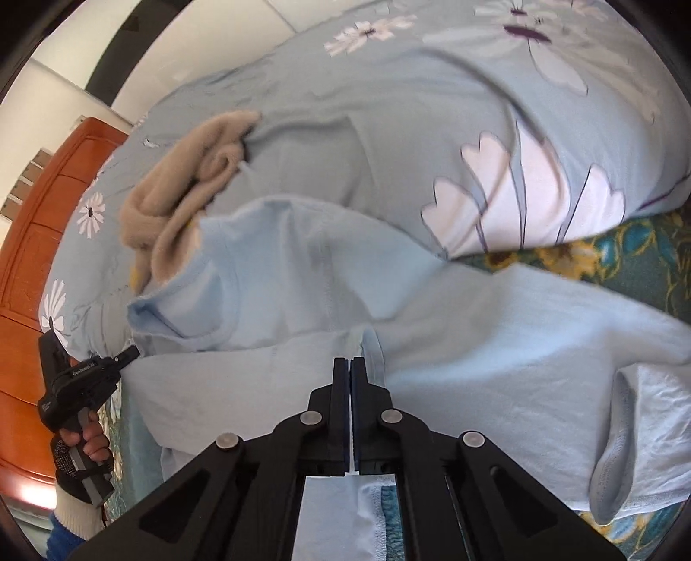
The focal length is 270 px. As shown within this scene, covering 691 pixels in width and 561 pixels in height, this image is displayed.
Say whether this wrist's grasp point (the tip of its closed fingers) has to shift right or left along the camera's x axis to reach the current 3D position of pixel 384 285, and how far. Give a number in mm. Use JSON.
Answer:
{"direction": "right", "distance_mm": 21}

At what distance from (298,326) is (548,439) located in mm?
159

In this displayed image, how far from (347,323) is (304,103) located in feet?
0.734

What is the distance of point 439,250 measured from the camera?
0.139 m

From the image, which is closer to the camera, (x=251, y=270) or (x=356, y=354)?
(x=356, y=354)

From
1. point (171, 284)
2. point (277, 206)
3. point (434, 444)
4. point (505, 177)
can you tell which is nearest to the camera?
point (434, 444)

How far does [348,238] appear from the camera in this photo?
14.7cm

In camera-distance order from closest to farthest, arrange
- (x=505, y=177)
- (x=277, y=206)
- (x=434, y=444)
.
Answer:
1. (x=434, y=444)
2. (x=505, y=177)
3. (x=277, y=206)

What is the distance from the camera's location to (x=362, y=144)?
14.6cm

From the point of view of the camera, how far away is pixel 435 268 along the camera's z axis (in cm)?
14.3

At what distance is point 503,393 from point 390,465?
75 mm

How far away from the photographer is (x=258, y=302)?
179 millimetres

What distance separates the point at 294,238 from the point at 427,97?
12.8 cm

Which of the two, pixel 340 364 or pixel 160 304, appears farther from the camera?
pixel 160 304

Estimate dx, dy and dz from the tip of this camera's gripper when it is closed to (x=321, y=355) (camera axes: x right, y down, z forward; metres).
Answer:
(-0.014, -0.003, 0.023)

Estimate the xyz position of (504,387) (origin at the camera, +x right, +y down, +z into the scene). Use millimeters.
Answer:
(78, 44, 106)

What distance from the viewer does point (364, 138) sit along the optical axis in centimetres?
14.6

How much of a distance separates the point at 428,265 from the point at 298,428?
109 mm

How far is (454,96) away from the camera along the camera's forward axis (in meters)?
0.119

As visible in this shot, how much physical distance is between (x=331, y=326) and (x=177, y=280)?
13.9cm

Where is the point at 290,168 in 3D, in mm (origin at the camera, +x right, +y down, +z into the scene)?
(-40, -95, 176)

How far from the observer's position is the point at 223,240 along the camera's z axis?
0.155m

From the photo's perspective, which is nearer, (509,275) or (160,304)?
(509,275)

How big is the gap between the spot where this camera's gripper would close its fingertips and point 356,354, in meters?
0.013

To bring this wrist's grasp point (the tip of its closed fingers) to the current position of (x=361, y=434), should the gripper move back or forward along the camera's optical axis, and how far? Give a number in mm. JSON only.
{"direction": "back", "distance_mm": 54}

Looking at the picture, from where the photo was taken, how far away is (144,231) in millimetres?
267

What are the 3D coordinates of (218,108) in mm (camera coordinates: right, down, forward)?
(-385, -578, 589)
